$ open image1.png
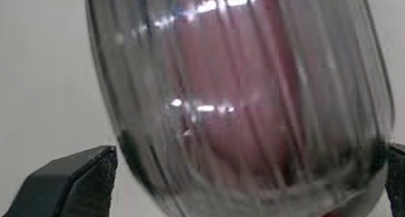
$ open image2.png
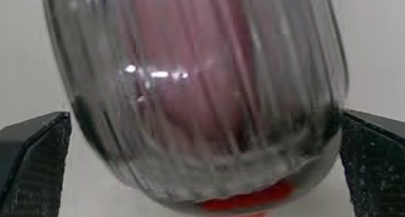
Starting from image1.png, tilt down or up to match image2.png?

Down

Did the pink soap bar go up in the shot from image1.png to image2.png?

Yes

